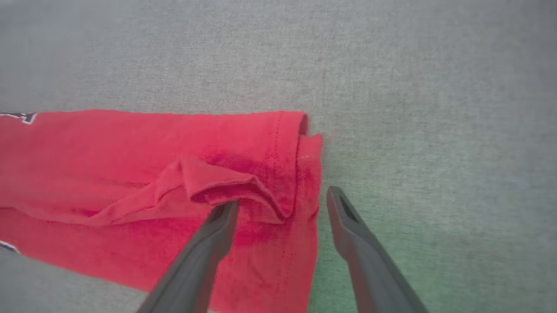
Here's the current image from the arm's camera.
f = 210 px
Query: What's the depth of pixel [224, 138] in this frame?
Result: about 139 millimetres
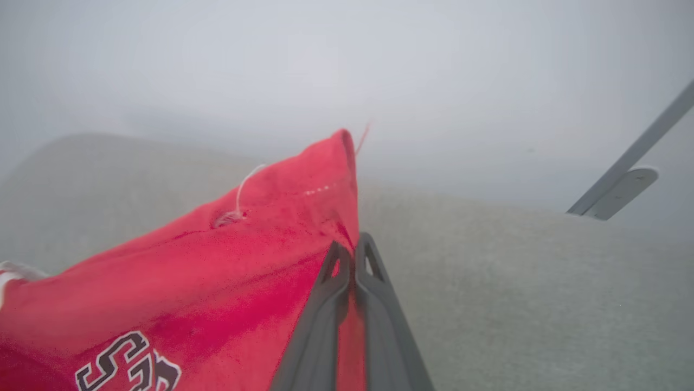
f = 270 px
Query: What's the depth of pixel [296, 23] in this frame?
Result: about 328 millimetres
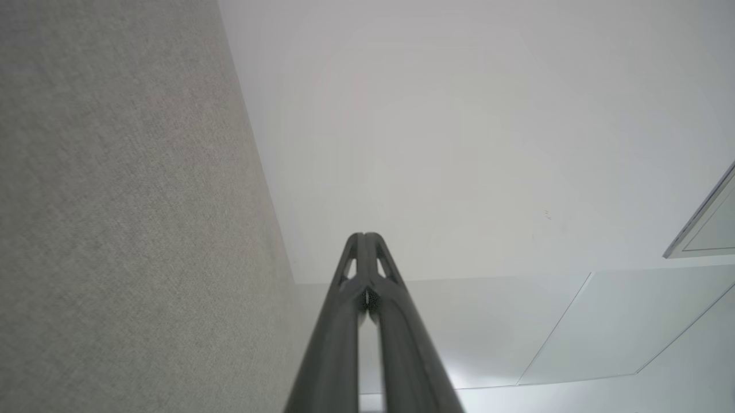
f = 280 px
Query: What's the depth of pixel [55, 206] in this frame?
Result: about 117 millimetres
